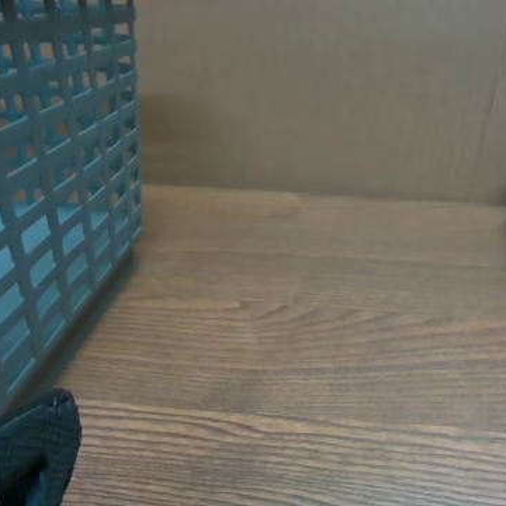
In the wrist image, what vertical offset does the basket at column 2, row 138 have from the end effector's pointing axis?
a: 2.7 cm down
b: 2.7 cm up
b

In the approach direction, what's the distance between the fingertips and the basket?
a: 14.5 cm
b: 45.7 cm
c: 8.2 cm
d: 25.7 cm
a

How far does the basket sit to either side of the jaws?
a: 14.6 cm to the left
b: 14.6 cm to the right
a

